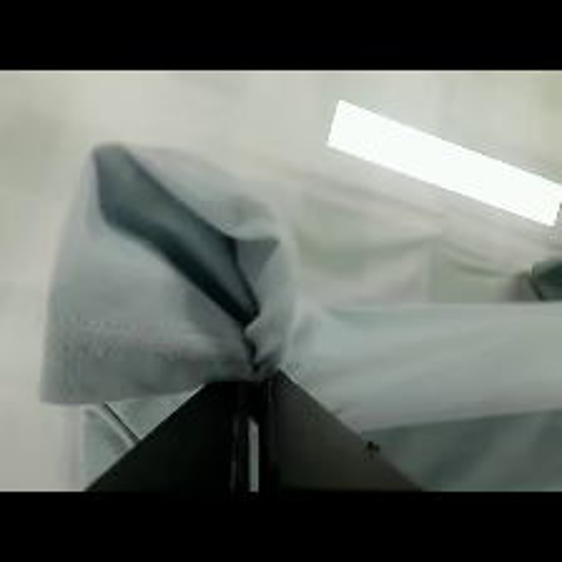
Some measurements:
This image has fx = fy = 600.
[INFO] measured depth of the spot at [523, 206] (inches): 14
[INFO] d(the spot at [513, 267], the spot at [400, 179]) (inches): 3
[INFO] depth at the spot at [560, 114] (inches): 15
[INFO] the spot at [518, 154] distance from viewpoint (inches): 14
[INFO] dist the spot at [299, 206] to the spot at [523, 206] (inches): 6
[INFO] distance from camera to the spot at [299, 206] (inches): 12
[INFO] the spot at [513, 267] observed depth (inches): 13
[INFO] the spot at [214, 91] camera range (inches): 12
